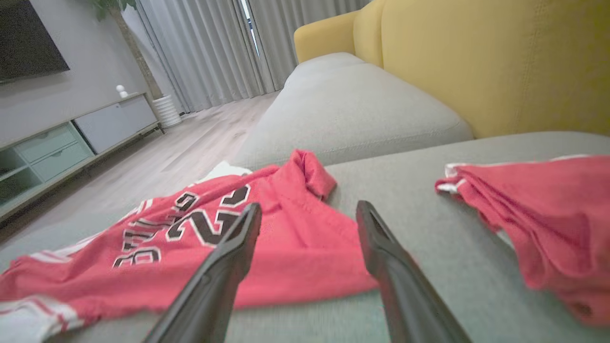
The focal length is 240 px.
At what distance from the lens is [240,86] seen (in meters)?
3.369

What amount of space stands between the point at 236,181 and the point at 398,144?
341 millimetres

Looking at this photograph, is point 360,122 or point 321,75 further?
point 321,75

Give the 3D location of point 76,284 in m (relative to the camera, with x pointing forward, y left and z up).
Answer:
(0.215, 0.219, -0.090)

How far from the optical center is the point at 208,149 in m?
1.831

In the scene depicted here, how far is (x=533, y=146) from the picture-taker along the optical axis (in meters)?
0.304

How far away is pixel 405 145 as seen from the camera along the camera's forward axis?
0.480 m

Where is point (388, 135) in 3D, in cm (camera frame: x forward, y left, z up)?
(48.9, -17.2, 11.5)

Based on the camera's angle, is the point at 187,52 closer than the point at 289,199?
No

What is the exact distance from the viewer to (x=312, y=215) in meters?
0.222

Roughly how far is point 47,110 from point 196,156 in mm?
1436

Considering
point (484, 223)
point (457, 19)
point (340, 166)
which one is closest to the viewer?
point (484, 223)

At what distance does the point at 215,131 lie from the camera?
2246mm

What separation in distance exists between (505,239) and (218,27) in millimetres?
3771

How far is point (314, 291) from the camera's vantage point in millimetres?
165

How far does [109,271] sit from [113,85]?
3.238 metres

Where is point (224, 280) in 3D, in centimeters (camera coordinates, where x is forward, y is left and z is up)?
(7.2, 2.5, -2.7)

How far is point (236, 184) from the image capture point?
303 mm

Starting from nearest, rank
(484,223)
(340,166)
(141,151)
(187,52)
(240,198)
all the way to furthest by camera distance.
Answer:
(484,223), (240,198), (340,166), (141,151), (187,52)

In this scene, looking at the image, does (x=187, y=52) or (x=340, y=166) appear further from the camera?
(x=187, y=52)

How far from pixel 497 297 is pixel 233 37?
3.726 metres

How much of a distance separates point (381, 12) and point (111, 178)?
7.220 feet

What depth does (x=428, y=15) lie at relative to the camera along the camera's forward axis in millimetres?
655
